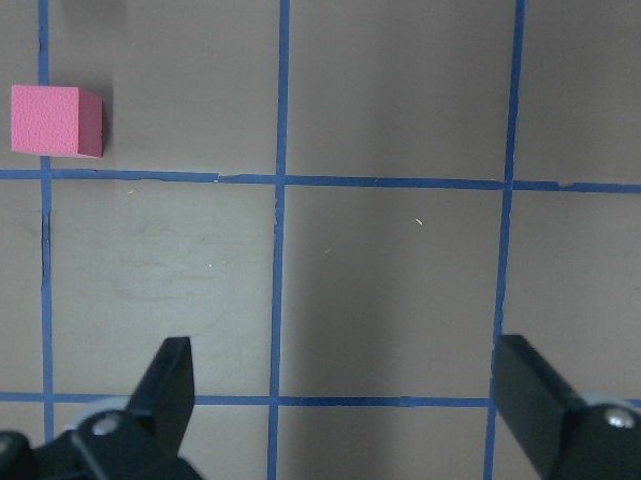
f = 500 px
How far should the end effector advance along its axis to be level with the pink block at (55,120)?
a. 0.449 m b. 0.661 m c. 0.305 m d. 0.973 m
c
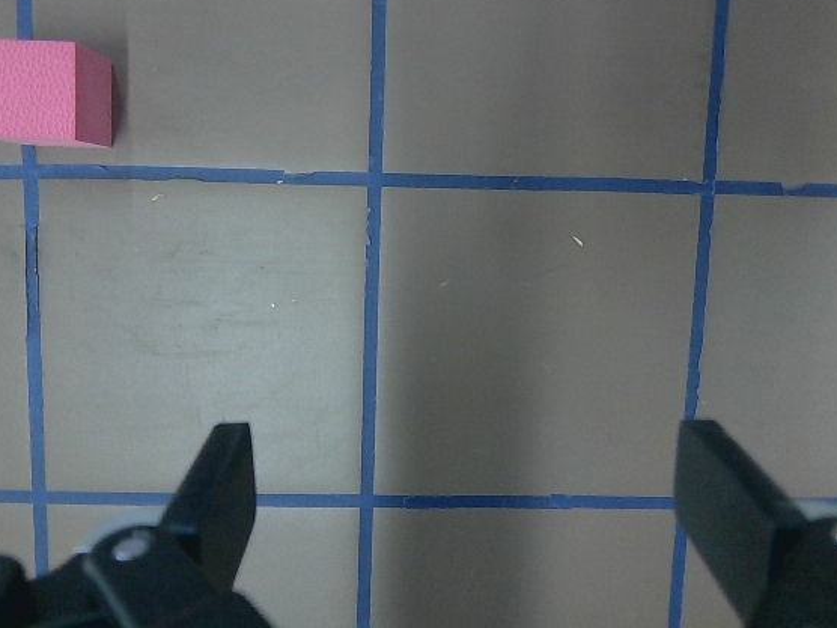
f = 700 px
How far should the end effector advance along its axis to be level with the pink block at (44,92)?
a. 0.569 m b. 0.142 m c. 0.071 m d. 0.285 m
d
